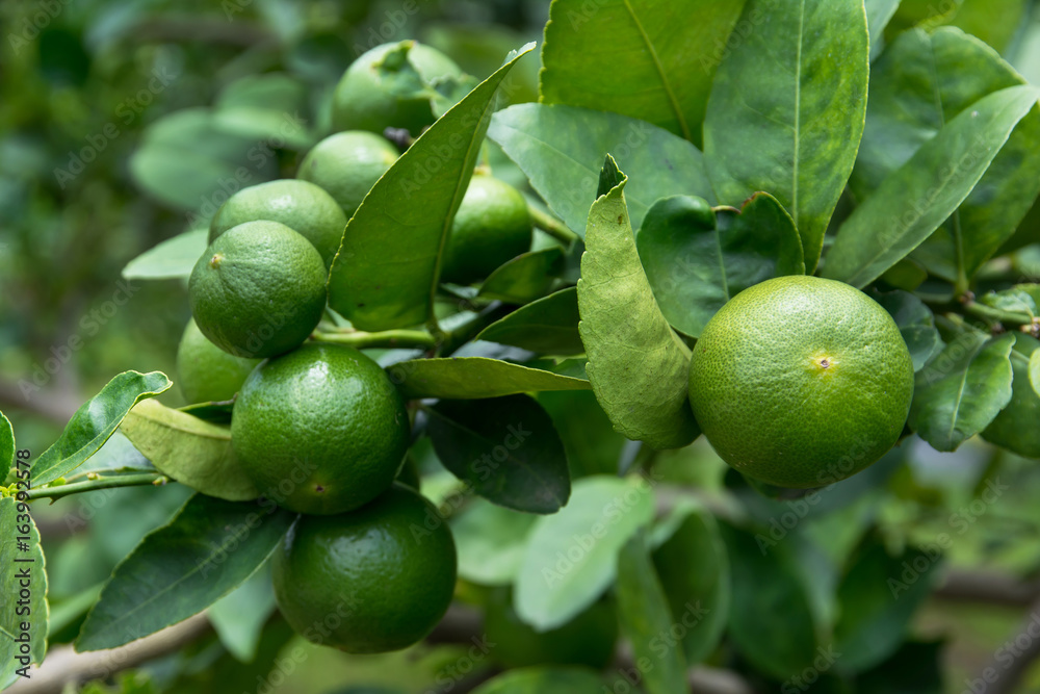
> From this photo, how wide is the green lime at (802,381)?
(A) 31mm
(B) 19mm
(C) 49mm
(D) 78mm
C
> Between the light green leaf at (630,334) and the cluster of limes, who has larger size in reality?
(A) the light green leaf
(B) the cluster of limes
B
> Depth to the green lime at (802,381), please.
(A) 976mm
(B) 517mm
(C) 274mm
C
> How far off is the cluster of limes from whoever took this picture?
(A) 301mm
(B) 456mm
A
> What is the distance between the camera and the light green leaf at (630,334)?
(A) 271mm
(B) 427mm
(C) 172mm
A
